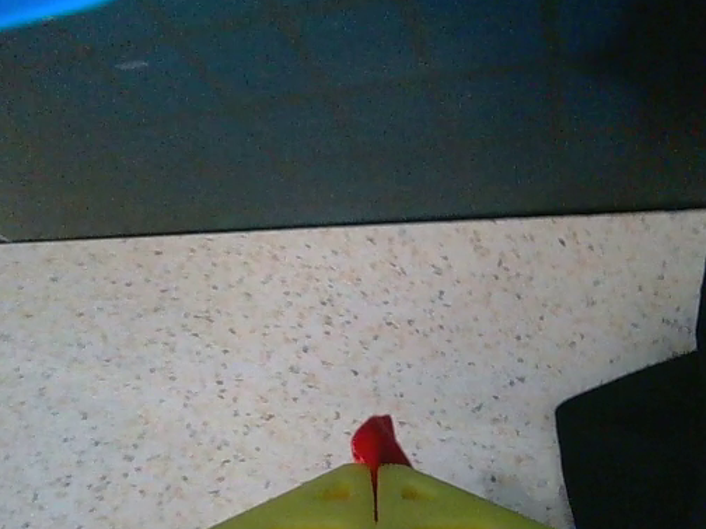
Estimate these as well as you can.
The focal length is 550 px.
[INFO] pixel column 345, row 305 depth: 0.26 metres
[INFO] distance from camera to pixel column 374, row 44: 0.17 metres
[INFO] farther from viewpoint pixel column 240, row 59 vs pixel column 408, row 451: pixel column 408, row 451
